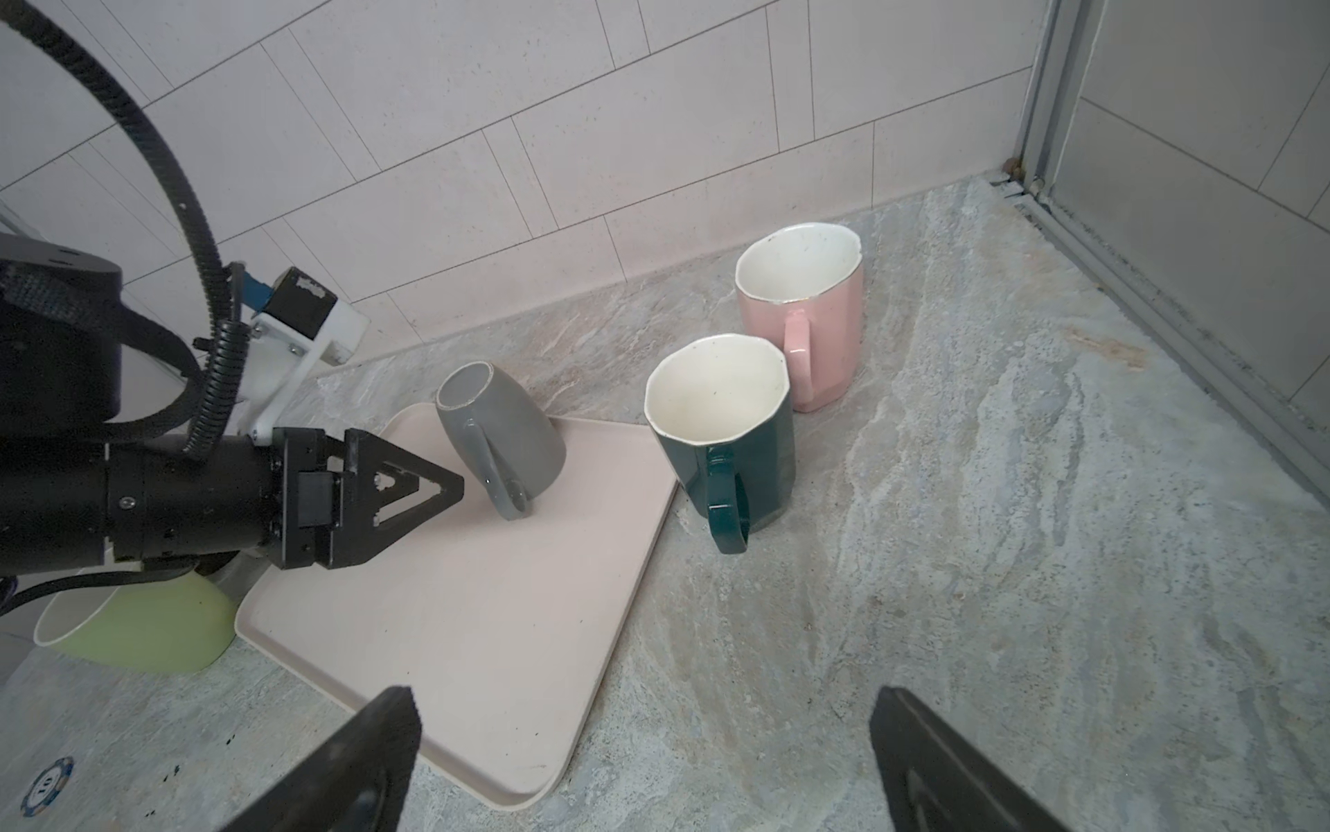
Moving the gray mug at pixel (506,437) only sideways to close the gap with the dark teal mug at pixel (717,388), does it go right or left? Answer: Right.
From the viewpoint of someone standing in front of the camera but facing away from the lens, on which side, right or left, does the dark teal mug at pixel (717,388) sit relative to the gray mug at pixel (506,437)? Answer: Right.
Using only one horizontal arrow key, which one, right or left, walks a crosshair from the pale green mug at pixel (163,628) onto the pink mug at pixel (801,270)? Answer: Right.
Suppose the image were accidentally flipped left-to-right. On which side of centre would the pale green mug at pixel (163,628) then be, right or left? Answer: Right.
